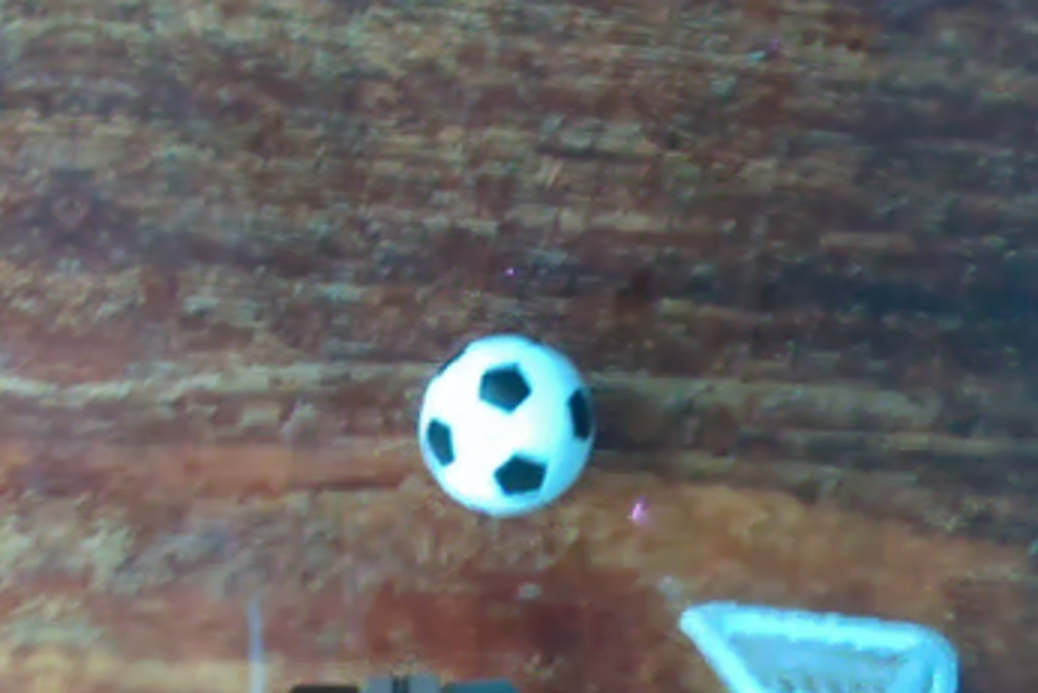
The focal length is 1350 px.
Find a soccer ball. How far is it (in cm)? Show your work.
Pixel: (508, 427)
Opposite edges: (444, 489), (569, 363)
Apparent size = sqrt((569 - 444)^2 + (489 - 363)^2) = 177 px
True size ≈ 3.6 cm
Distance = focal length * true size / apparent size = 1350 * 3.6 / 177 = 27.5 cm
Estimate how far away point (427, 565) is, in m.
0.299
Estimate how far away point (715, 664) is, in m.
0.285
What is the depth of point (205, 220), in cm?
29.4
